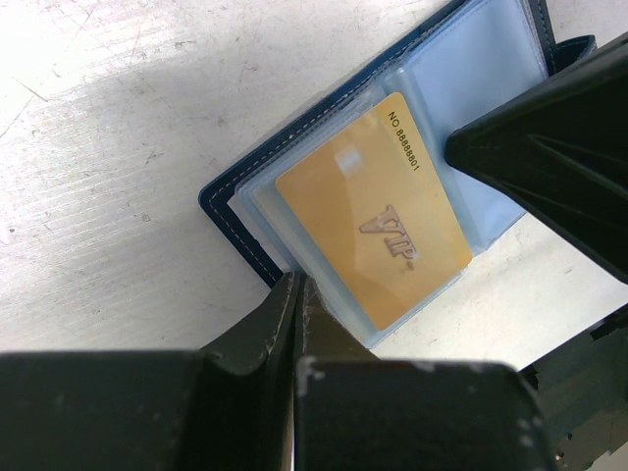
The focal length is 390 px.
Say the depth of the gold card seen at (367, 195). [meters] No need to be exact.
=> about 0.14 m
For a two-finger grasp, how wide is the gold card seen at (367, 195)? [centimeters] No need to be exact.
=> about 5 cm
